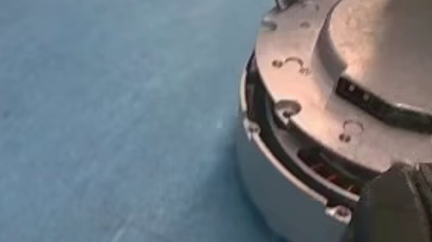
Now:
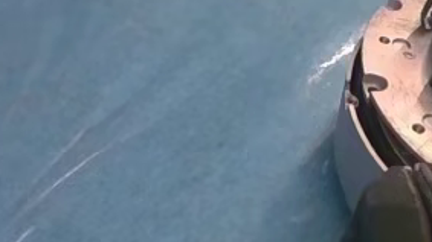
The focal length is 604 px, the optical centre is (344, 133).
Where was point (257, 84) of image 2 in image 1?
[57, 58]
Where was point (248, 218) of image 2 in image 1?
[35, 178]
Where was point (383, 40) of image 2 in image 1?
moved
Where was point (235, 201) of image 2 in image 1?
[24, 164]
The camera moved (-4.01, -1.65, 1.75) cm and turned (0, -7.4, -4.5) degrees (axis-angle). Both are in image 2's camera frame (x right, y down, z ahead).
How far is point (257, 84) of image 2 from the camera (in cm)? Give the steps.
Same point in image 1: (57, 58)
Lens distortion: small
Without the rotation = (57, 58) rotated by (0, 7.4, 4.5) degrees = (154, 44)
Disparity in x = 154 − 257 = -103 px
Pixels from centre = 154 − 344 = -190 px
Depth = (focal length × move right − pixels from centre × move ahead) ÷ disparity = (604 × (-4.01) − (-190) × 1.75) ÷ (-103) = (-2422.04 − (-332.5)) ÷ (-103) = -2089.54 ÷ (-103) = 20.3 cm
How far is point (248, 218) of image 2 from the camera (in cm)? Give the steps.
Same point in image 1: (35, 178)
Lens distortion: small
Without the rotation = (35, 178) rotated by (0, 7.4, 4.5) degrees = (125, 155)
Disparity in x = 125 − 248 = -123 px
Pixels from centre = 125 − 344 = -219 px
Depth = (focal length × move right − pixels from centre × move ahead) ÷ disparity = (604 × (-4.01) − (-219) × 1.75) ÷ (-123) = (-2422.04 − (-383.25)) ÷ (-123) = -2038.79 ÷ (-123) = 16.6 cm
